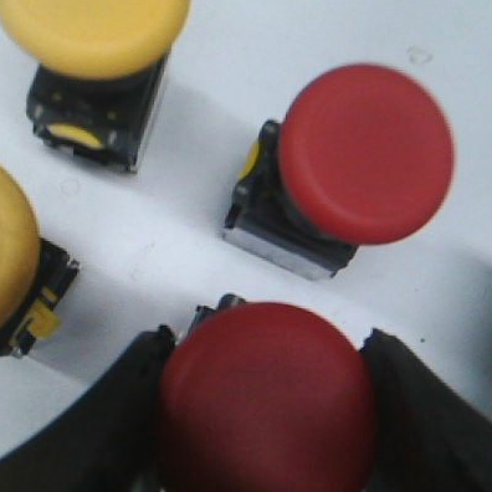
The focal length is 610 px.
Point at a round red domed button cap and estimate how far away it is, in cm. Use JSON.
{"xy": [267, 418], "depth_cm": 10.3}
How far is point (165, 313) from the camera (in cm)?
18.8
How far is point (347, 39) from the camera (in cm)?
21.6
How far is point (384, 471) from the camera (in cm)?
10.6
